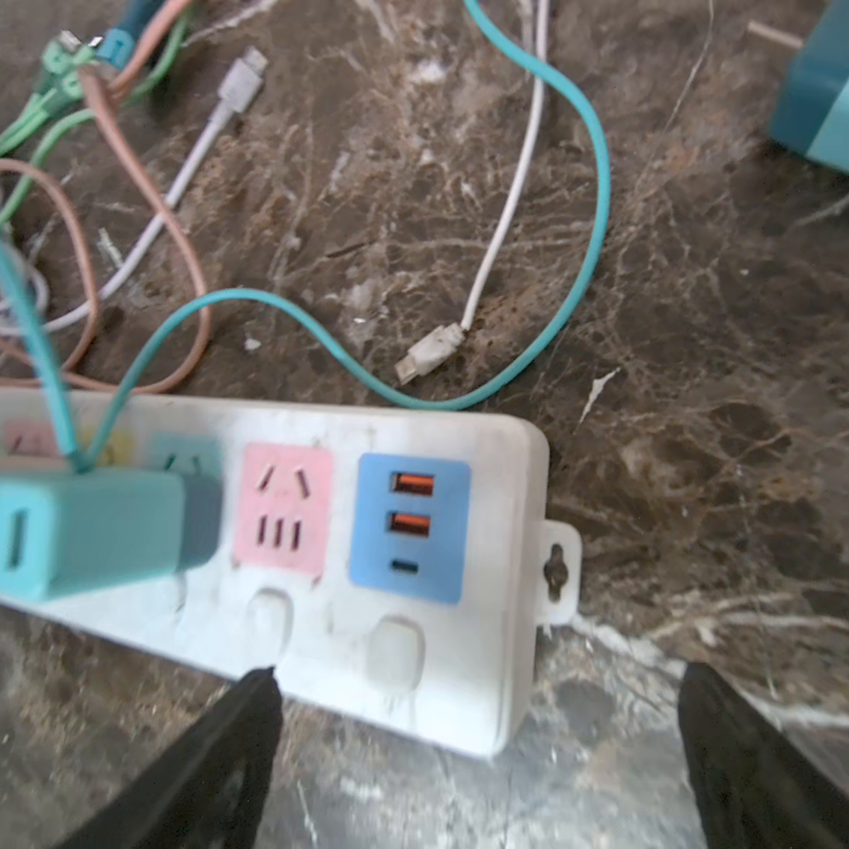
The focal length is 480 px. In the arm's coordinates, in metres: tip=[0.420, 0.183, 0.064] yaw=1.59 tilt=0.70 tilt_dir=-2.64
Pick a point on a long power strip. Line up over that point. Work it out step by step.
Long power strip: at (392, 567)
Spot straight below the gripper: (506, 655)
Gap right in the image ≈ -0.032 m
Gap up in the image ≈ 0.018 m
Image right, in the arm's axes = (cos(yaw), sin(yaw)) = (cos(1.59), sin(1.59)) = (-0.019, 1.000)
Image up, in the arm's axes = (-sin(yaw), cos(yaw)) = (-1.000, -0.019)
Move = gap right · image right + gap up · image up = -0.032 · (-0.019, 1.000) + 0.018 · (-1.000, -0.019) = (-0.017, -0.032) m
New position = tip + move = (0.420, 0.183) + (-0.017, -0.032) = (0.403, 0.151) m
Distance to move = √((-0.017)² + (-0.032)²) = 0.036 m
Lined up before the move (within 0.02 m)? 0.036 ≥ 0.02, so no
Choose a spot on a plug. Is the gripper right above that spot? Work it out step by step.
Plug: at (430, 351)
Spot straight below the gripper: (506, 655)
Gap right in the image ≈ -0.032 m
Gap up in the image ≈ 0.080 m
Image right, in the arm's axes = (cos(yaw), sin(yaw)) = (cos(1.59), sin(1.59)) = (-0.019, 1.000)
Image up, in the arm's axes = (-sin(yaw), cos(yaw)) = (-1.000, -0.019)
Move = gap right · image right + gap up · image up = -0.032 · (-0.019, 1.000) + 0.080 · (-1.000, -0.019) = (-0.079, -0.034) m
New position = tip + move = (0.420, 0.183) + (-0.079, -0.034) = (0.341, 0.149) m
Distance to move = √((-0.079)² + (-0.034)²) = 0.086 m
Lined up (within 0.02 m)? 0.086 ≥ 0.02, so no
